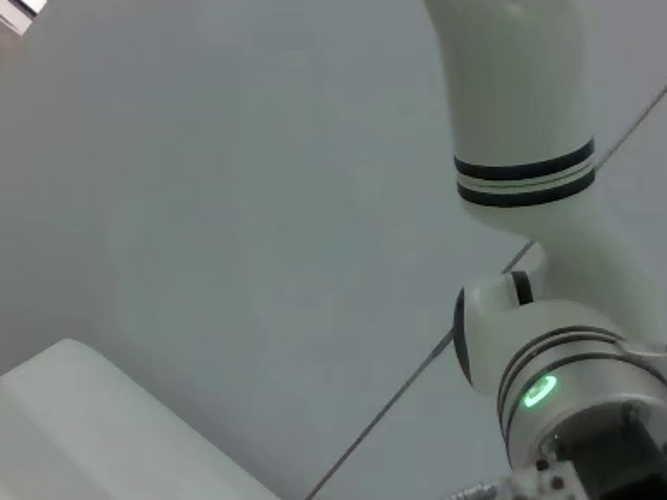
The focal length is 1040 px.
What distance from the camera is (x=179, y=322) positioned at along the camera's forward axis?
29.48 inches

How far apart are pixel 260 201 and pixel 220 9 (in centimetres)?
13.4

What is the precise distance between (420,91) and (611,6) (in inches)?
5.44

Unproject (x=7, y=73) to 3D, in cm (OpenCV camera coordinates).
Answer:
(-22.9, -12.4, 73.7)

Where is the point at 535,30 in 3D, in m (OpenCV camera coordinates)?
(0.084, -0.092, 0.442)

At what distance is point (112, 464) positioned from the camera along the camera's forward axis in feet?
1.954

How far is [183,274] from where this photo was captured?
2.443ft

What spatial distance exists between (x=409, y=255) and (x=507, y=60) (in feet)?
0.991

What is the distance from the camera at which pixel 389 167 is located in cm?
72.9

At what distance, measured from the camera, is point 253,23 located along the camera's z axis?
72.2 cm

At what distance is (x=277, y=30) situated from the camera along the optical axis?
2.370ft

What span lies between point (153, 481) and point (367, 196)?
0.248 metres

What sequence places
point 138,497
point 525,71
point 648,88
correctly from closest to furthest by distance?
1. point 525,71
2. point 138,497
3. point 648,88

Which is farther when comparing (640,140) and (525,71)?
(640,140)

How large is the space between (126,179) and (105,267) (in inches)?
2.56

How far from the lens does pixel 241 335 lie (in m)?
0.748

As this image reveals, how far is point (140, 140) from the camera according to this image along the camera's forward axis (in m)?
0.735

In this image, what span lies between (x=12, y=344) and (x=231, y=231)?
0.182 m

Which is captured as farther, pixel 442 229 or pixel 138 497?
pixel 442 229

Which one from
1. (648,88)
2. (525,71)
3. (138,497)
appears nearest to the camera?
(525,71)

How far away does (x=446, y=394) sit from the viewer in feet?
2.449

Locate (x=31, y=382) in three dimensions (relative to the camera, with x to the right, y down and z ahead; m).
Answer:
(-0.178, 0.078, 0.611)

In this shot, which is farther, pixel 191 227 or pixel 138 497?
pixel 191 227
